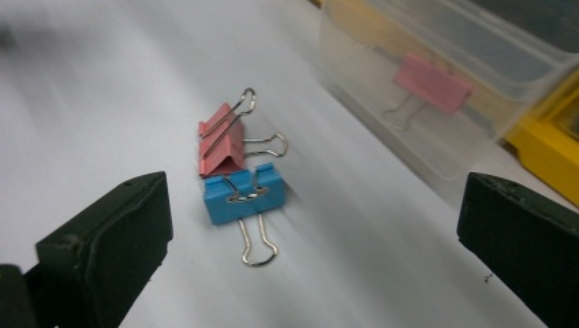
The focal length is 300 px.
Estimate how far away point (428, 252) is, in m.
0.157
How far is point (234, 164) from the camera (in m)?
0.175
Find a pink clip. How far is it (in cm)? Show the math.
Pixel: (426, 82)
Edges: (401, 67), (463, 102)
Size in pixels = √((463 − 401)² + (102 − 67)²) = 71 px
Actual size ≈ 3.3 cm
Depth = focal length × actual size / size in pixels = 300 × 3.3 / 71 = 13.9 cm
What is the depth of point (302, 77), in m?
0.232
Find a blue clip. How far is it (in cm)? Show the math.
Pixel: (242, 194)
Edges: (206, 203), (283, 182)
Size in pixels = √((283 − 206)² + (203 − 182)²) = 80 px
Actual size ≈ 4.0 cm
Depth = focal length × actual size / size in pixels = 300 × 4.0 / 80 = 15.0 cm
